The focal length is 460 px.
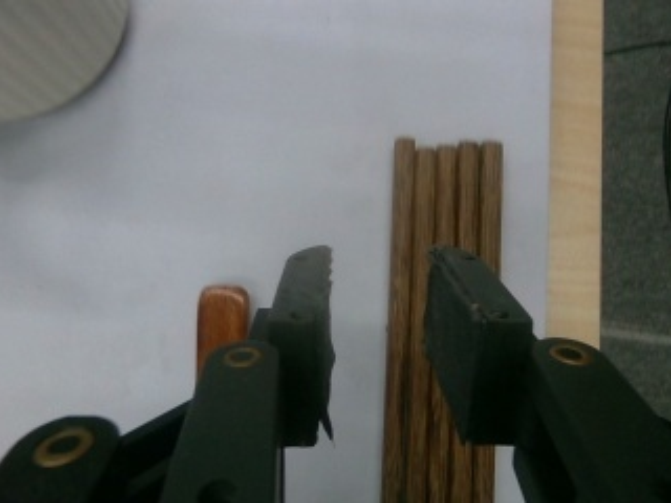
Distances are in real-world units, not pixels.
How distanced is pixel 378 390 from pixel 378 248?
46 millimetres

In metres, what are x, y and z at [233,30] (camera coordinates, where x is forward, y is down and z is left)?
(0.170, -0.083, 0.038)

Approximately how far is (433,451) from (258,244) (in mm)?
85

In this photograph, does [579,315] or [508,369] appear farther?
[579,315]

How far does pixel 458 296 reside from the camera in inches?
3.18

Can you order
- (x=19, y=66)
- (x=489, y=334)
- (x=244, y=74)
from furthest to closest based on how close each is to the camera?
(x=244, y=74) > (x=19, y=66) > (x=489, y=334)

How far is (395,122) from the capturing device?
16.1 centimetres

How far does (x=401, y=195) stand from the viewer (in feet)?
0.496

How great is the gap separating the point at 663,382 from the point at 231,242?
0.933 m

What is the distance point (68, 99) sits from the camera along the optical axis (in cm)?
15.6

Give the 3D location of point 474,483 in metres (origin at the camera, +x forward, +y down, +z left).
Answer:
(0.132, 0.068, -0.041)

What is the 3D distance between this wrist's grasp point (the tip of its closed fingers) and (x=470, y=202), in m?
0.057

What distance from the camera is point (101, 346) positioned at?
0.484 ft

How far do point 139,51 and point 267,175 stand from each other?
69 millimetres

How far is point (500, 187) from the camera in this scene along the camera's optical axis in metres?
0.151

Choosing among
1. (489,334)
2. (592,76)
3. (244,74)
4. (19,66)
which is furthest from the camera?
(592,76)

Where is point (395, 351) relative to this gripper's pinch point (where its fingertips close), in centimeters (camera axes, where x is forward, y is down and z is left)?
(2.9, 2.2, -0.9)

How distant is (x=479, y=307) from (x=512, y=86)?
0.390 ft

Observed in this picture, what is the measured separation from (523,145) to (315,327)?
0.120 meters

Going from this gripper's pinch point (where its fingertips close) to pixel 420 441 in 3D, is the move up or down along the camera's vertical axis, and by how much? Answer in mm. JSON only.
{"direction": "down", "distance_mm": 48}

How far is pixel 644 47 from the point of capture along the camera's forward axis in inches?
37.26

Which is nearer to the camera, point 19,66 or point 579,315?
point 19,66

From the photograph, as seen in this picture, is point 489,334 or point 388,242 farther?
point 388,242

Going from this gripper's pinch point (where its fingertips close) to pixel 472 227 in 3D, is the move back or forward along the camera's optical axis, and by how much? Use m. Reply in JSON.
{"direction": "forward", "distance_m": 0.036}

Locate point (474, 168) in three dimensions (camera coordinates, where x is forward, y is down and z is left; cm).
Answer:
(15.3, -2.8, -4.7)

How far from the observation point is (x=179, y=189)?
0.157 m

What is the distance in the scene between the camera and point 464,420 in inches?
3.07
